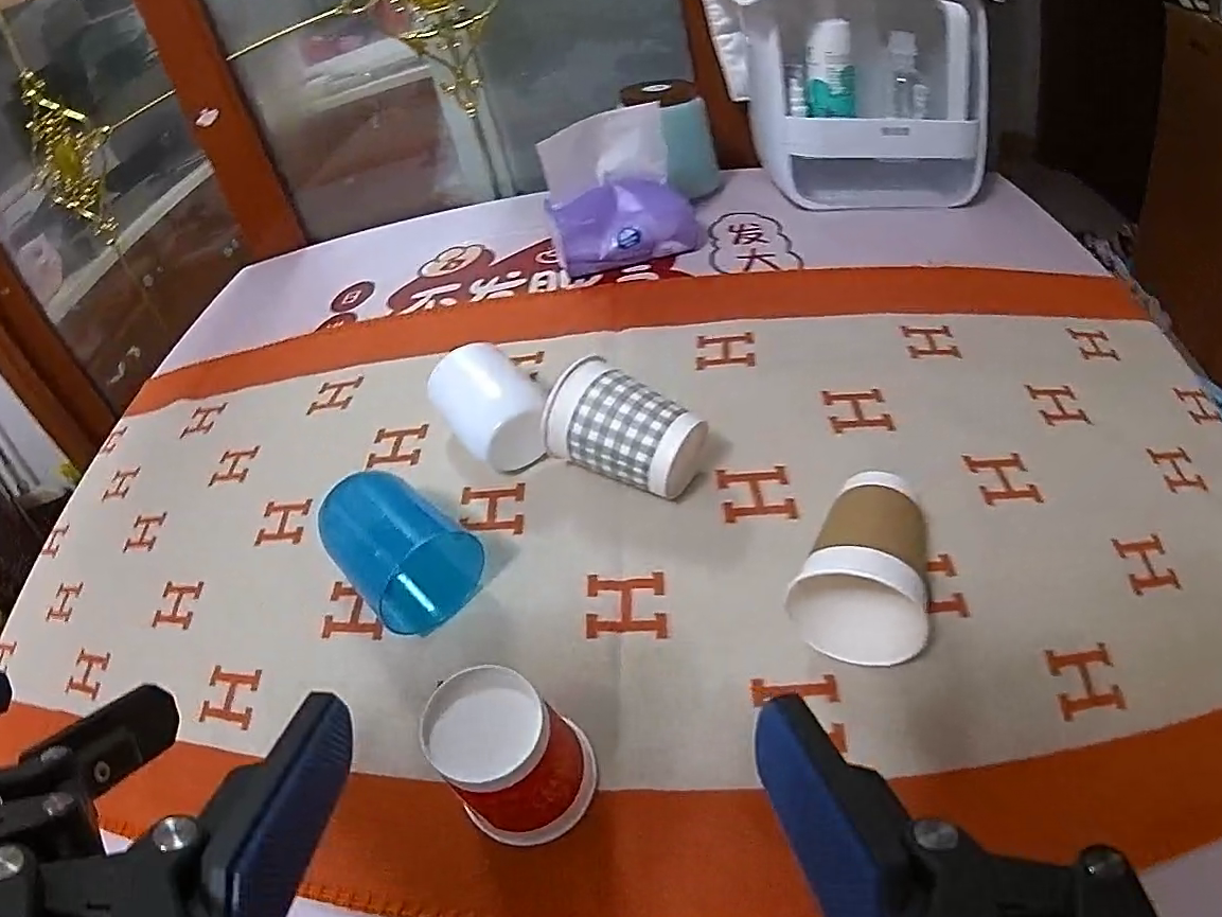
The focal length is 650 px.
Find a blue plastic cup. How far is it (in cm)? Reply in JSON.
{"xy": [400, 558], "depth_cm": 33.5}
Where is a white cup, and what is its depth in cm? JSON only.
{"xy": [490, 420], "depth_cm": 40.9}
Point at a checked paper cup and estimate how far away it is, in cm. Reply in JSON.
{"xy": [627, 430], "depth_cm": 36.7}
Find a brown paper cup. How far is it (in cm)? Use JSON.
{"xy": [866, 584], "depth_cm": 28.3}
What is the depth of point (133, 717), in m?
0.137
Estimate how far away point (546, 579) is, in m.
0.380
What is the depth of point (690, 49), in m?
0.618
